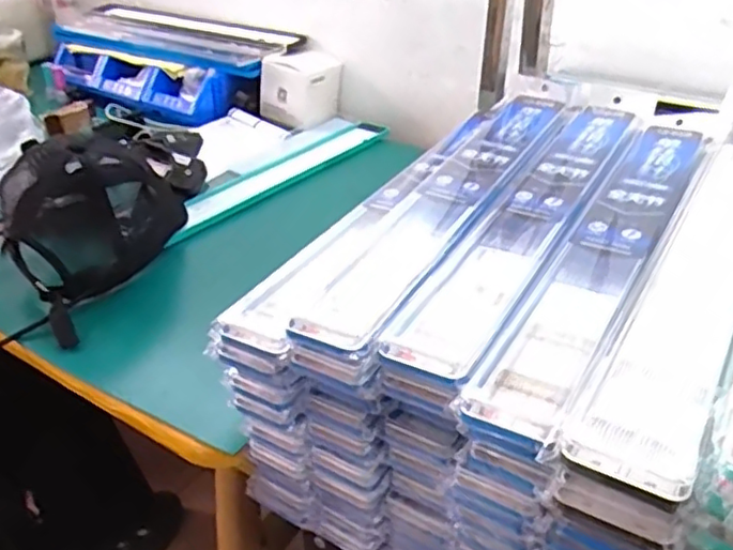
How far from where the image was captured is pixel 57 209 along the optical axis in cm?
81.4

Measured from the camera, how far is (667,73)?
0.821 meters

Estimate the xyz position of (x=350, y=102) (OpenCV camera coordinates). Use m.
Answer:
(-0.027, -0.294, 1.156)

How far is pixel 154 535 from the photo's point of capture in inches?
50.02

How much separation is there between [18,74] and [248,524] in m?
1.116

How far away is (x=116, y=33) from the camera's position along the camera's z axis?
4.401 feet

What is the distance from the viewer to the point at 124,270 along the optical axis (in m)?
0.738

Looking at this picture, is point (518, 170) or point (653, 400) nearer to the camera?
point (653, 400)

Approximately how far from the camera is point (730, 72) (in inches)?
31.12

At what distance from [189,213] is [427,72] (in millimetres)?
424

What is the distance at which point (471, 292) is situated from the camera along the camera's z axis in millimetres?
450

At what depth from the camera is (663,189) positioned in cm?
54.6

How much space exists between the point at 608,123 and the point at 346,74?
56.7 centimetres

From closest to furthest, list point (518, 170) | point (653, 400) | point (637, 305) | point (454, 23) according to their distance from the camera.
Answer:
point (653, 400) < point (637, 305) < point (518, 170) < point (454, 23)

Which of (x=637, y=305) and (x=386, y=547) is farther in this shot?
(x=386, y=547)

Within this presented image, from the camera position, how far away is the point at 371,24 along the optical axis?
1.061 metres

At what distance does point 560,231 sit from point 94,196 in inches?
23.23

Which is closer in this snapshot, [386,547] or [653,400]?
[653,400]

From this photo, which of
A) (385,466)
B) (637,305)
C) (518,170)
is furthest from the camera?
(518,170)

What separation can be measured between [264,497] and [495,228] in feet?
0.935

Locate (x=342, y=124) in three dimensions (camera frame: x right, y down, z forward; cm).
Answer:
(-3.8, -24.1, 109.3)

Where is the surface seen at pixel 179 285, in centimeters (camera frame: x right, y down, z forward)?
(-22.9, 1.2, 83.2)

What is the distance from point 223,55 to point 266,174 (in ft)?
1.017
